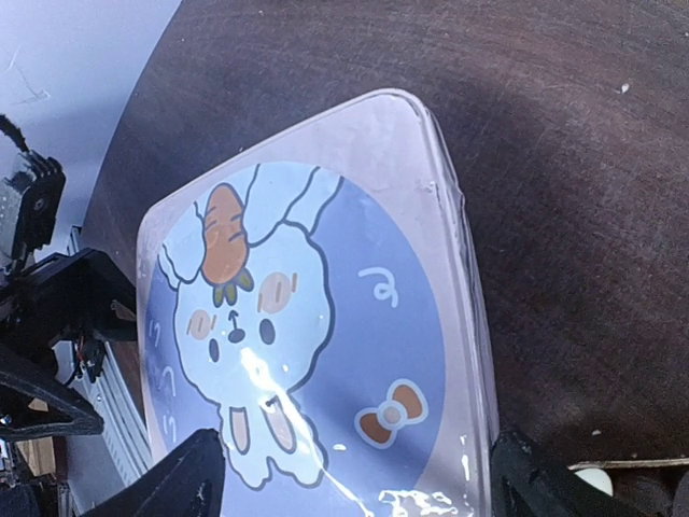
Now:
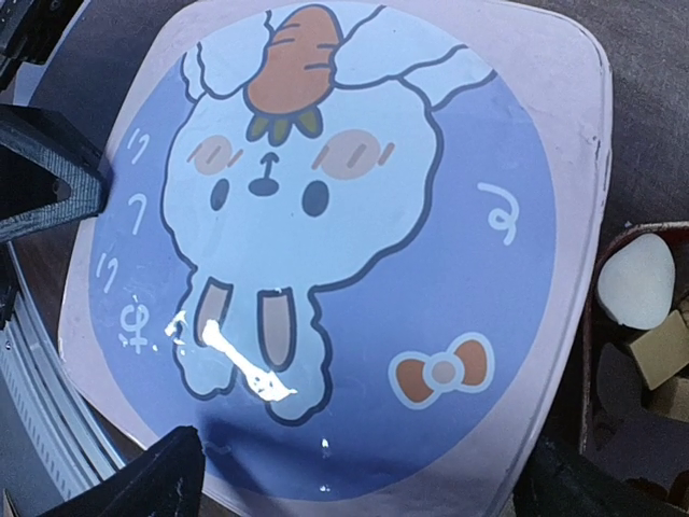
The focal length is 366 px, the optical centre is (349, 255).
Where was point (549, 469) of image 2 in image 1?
on the gripper
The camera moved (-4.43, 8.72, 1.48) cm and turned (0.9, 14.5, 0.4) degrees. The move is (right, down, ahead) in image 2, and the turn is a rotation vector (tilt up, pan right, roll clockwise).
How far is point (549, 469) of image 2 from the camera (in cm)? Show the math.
Same point in image 1: it moves with the camera, so can't triangulate
Estimated depth ≈ 6.9 cm
